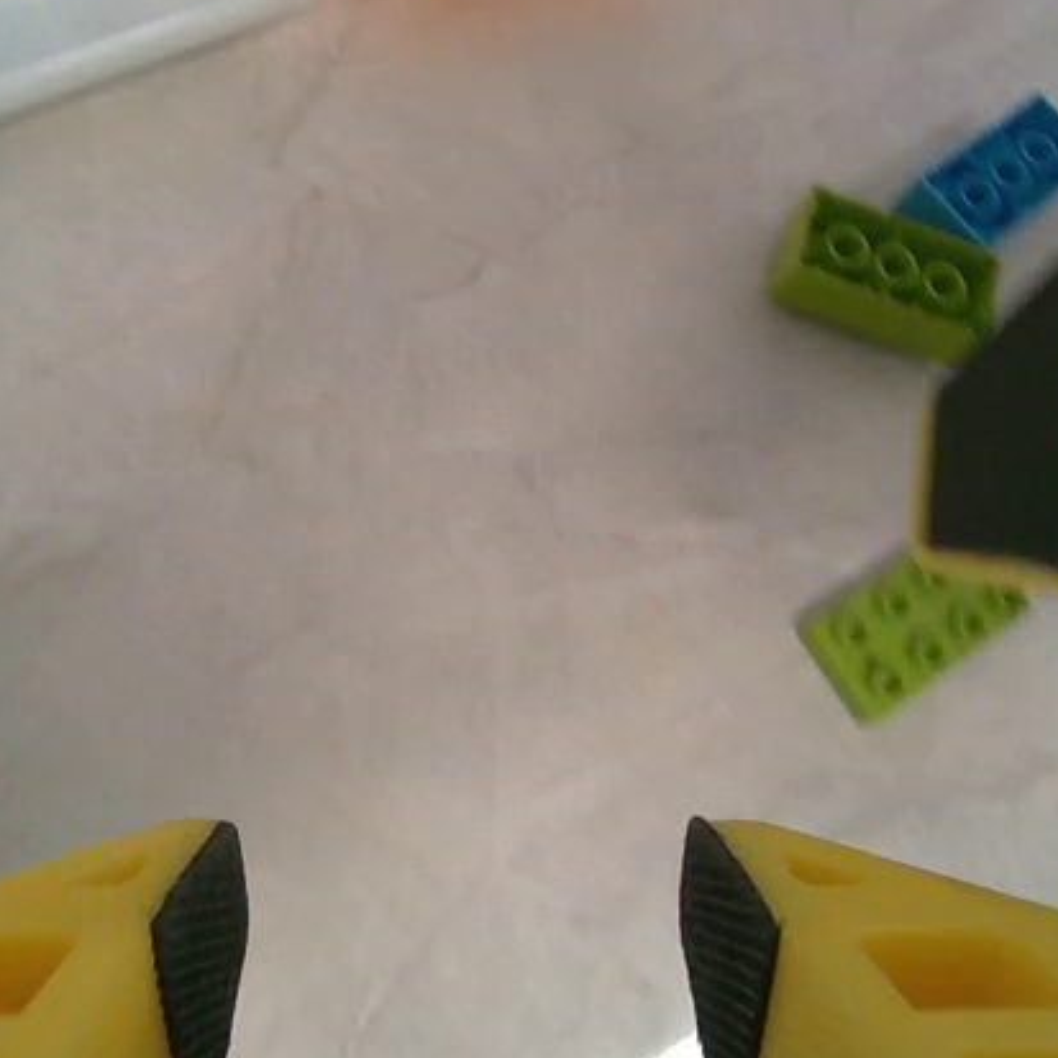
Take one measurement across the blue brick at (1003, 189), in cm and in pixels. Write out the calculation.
True size ~ 3.0 cm
Edge pixels: (968, 144), (1025, 217)
Size in pixels = sqrt((1025 - 968)**2 + (217 - 144)**2) = 93 px
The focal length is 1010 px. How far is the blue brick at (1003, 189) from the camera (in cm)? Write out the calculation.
Distance from the camera = focal length * true size / size in pixels = 1010 * 3.0 / 93 = 32.6 cm
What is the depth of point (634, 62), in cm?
34.1
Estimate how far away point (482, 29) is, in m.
0.336
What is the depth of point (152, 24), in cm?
27.6
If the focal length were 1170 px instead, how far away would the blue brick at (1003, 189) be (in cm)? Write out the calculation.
Distance from the camera = focal length * true size / size in pixels = 1170 * 3.0 / 93 = 37.7 cm
